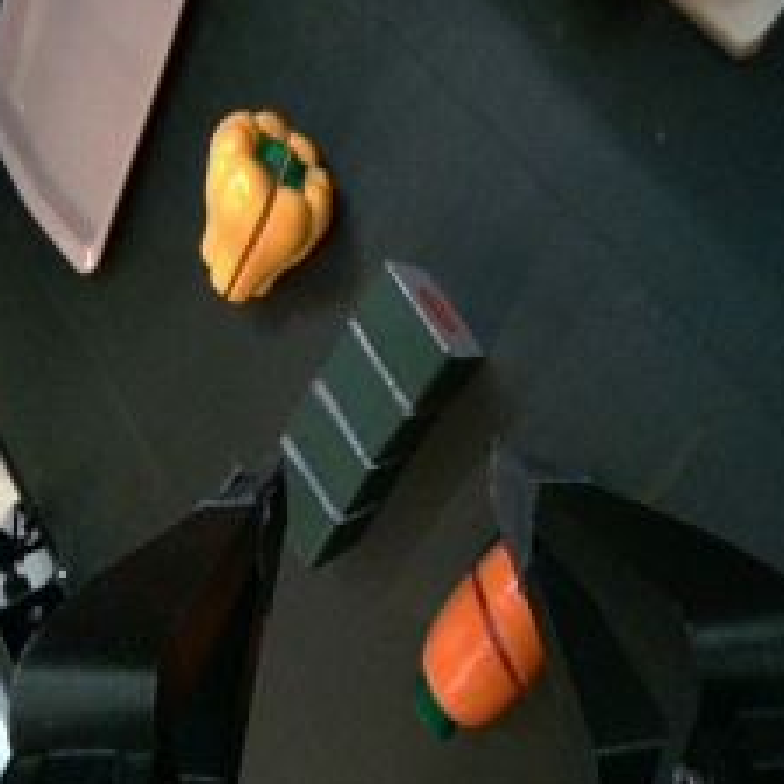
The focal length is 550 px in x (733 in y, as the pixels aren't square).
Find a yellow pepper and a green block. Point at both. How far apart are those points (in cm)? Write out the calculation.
Yellow pepper: pixel (267, 201), depth ≈ 21.3 cm
Green block: pixel (337, 460), depth ≈ 20.8 cm
Difference across the image ≈ 8.0 cm
Depth difference = 21.3 - 20.8 = 0.5 cm
Distance = √(difference across the image² + depth difference²) = √(8.0² + 0.5²) = 8.0 cm
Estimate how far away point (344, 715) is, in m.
0.26
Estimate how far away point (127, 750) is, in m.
0.07
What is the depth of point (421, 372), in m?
0.19
